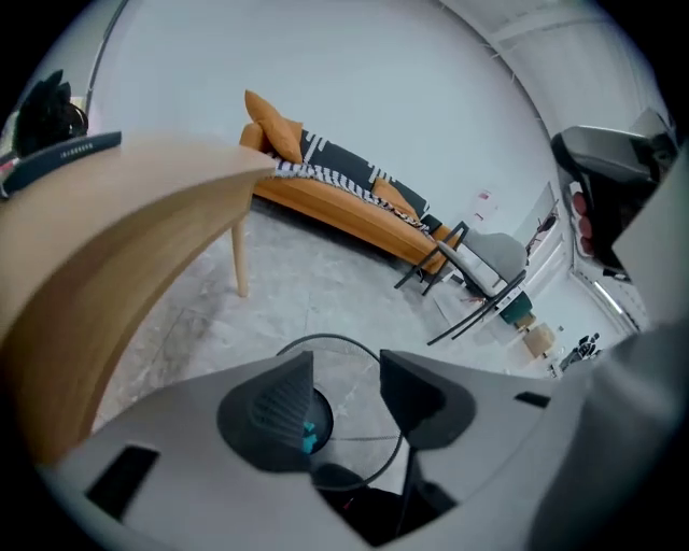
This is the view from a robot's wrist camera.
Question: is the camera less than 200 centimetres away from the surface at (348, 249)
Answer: yep

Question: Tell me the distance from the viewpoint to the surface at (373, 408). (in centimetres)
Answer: approx. 42.6 centimetres

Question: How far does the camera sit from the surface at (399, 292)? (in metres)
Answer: approx. 1.092 metres

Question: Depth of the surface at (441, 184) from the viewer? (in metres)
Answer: approx. 1.440 metres

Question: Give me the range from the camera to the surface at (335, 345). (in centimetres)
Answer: approx. 55.2 centimetres

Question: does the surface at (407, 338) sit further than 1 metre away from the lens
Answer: nope

